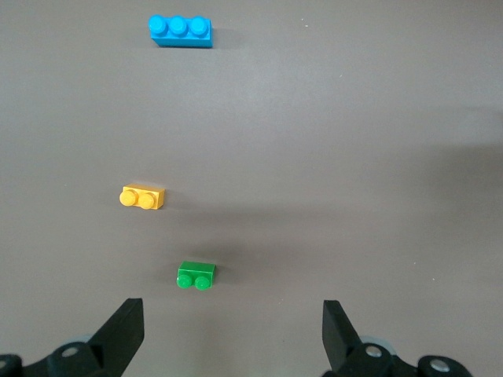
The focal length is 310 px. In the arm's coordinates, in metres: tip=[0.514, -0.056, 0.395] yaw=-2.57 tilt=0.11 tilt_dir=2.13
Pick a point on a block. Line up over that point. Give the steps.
Block: pixel (175, 31)
Where the gripper would land: (248, 183)
Offset right in the picture ≈ -0.105 m
Offset up in the picture ≈ 0.247 m
Picture right, in the arm's axes = (cos(yaw), sin(yaw)) = (cos(-2.57), sin(-2.57)) = (-0.841, -0.541)
Picture up, in the arm's axes = (-sin(yaw), cos(yaw)) = (0.541, -0.841)
Move = offset right × picture right + offset up × picture up = -0.105 × (-0.841, -0.541) + 0.247 × (0.541, -0.841) = (0.222, -0.151) m
Target = tip + move = (0.514, -0.056) + (0.222, -0.151) = (0.736, -0.207) m
Length of the move = √(0.222² + (-0.151)²) = 0.268 m
Lined up before moving (within 0.02 m)? 0.268 ≥ 0.02, so no
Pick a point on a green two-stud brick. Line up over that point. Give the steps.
Green two-stud brick: pixel (196, 274)
Where the gripper would land: (248, 183)
Offset right in the picture ≈ -0.096 m
Offset up in the picture ≈ -0.156 m
Picture right, in the arm's axes = (cos(yaw), sin(yaw)) = (cos(-2.57), sin(-2.57)) = (-0.841, -0.541)
Picture up, in the arm's axes = (-sin(yaw), cos(yaw)) = (0.541, -0.841)
Move = offset right × picture right + offset up × picture up = -0.096 × (-0.841, -0.541) + (-0.156) × (0.541, -0.841) = (-0.004, 0.183) m
Target = tip + move = (0.514, -0.056) + (-0.004, 0.183) = (0.510, 0.127) m
Length of the move = √((-0.004)² + 0.183²) = 0.183 m
Lined up before moving (within 0.02 m)? 0.183 ≥ 0.02, so no
